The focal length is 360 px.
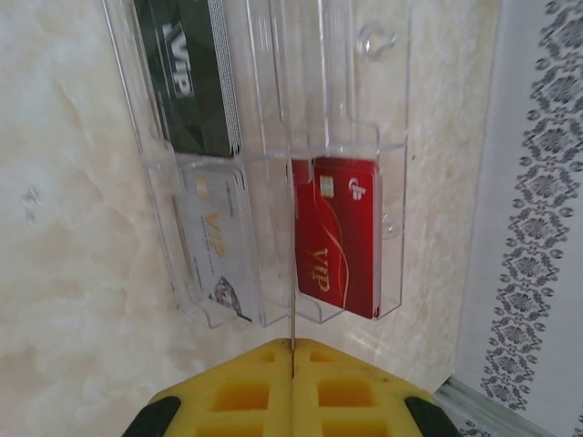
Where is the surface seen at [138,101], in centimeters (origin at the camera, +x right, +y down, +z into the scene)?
(-7.9, -6.3, 18.5)

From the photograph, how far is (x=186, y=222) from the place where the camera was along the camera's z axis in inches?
8.35

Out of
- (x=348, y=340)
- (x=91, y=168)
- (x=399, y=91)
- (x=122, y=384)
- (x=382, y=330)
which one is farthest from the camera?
(x=382, y=330)

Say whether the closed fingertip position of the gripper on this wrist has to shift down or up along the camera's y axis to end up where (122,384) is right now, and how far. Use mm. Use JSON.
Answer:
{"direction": "down", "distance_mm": 64}

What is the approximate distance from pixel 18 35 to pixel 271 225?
0.551 ft

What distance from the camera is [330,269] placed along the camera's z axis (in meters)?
0.207

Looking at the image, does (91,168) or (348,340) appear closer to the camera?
(91,168)

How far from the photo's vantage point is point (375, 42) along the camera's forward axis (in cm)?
29.0

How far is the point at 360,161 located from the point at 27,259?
6.54 inches

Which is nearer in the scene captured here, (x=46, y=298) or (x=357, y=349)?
(x=46, y=298)

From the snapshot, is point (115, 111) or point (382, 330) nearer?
point (115, 111)

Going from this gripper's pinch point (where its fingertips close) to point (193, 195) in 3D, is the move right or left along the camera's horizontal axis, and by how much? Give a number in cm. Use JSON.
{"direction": "left", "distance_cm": 5.4}

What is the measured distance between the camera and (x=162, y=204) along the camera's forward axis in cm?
20.7

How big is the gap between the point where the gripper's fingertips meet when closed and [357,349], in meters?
0.319

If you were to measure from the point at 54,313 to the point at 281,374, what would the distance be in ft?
0.541

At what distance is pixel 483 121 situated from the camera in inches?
17.83

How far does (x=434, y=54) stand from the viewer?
348 mm

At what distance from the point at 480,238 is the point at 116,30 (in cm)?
52.7

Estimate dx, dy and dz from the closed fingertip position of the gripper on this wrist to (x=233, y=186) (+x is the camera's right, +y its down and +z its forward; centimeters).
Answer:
(-2.9, -5.3, 8.0)

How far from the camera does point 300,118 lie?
0.258 m

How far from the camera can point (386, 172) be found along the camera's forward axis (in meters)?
0.343

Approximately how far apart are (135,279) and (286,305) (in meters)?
0.126

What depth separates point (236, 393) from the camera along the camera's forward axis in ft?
0.234

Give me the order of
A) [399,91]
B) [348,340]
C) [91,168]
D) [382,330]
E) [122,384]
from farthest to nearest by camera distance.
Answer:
[382,330], [348,340], [399,91], [122,384], [91,168]

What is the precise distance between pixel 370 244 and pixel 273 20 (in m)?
0.154

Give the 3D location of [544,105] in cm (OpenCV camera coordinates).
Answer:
(31.1, -14.4, 43.6)

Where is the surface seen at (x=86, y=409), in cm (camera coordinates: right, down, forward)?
(-11.9, 10.9, 20.7)
